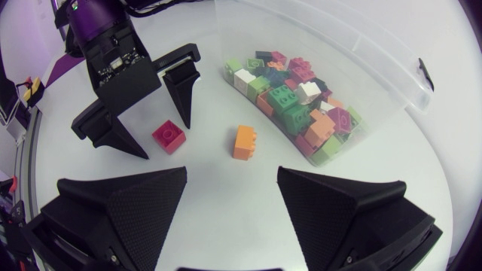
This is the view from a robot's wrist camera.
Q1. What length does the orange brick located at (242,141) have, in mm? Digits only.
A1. 42

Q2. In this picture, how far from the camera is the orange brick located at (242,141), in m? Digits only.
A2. 0.197

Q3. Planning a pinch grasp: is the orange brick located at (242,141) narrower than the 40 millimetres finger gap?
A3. yes

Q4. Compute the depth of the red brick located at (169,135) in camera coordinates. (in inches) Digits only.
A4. 8.4

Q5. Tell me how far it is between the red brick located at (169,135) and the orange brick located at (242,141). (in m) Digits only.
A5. 0.096

